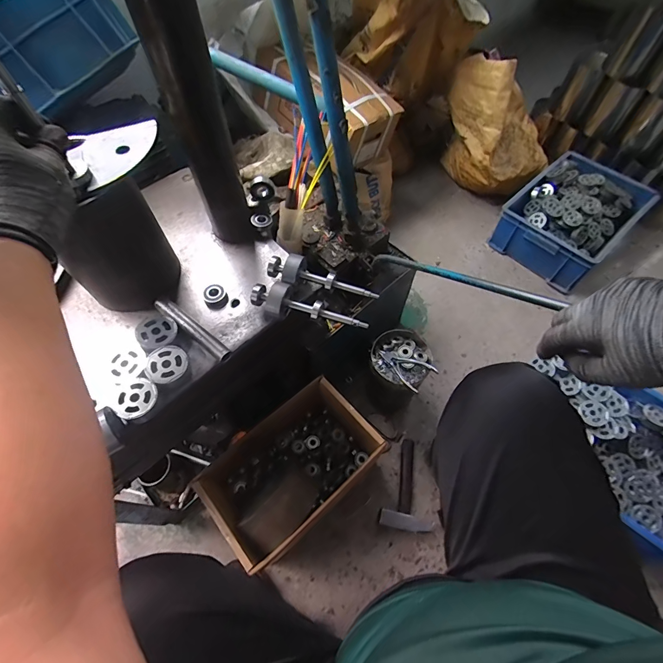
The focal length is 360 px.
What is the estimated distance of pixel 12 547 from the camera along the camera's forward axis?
0.154m

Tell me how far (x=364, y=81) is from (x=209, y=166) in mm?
727

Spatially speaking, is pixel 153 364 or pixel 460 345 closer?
pixel 153 364

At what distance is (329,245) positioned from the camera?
70.3 cm

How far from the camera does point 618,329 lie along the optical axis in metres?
0.297

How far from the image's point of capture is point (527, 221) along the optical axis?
1.093 meters

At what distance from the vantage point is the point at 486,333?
1022 mm

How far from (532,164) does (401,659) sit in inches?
54.84

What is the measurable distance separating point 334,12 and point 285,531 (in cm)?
148.4

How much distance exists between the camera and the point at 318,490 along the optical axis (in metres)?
0.776

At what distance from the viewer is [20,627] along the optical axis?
0.471 ft

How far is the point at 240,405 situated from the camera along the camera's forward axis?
778 mm

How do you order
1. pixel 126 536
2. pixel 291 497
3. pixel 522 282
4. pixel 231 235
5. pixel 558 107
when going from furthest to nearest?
pixel 558 107, pixel 522 282, pixel 126 536, pixel 291 497, pixel 231 235

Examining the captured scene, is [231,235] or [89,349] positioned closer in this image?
[89,349]

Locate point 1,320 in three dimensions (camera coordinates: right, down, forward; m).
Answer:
(-0.204, -0.007, 0.223)

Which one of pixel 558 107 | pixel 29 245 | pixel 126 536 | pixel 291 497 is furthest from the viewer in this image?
pixel 558 107

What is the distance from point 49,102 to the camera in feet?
1.807

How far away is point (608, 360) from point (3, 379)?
0.428 metres

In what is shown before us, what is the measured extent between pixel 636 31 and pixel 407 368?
119.5cm

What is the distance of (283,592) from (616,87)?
1652mm

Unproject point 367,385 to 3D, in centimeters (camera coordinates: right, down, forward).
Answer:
(9.2, 13.8, 93.2)

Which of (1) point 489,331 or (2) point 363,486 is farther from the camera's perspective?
(1) point 489,331

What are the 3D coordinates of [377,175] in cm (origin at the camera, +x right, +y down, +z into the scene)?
(13.6, -46.5, 107.7)
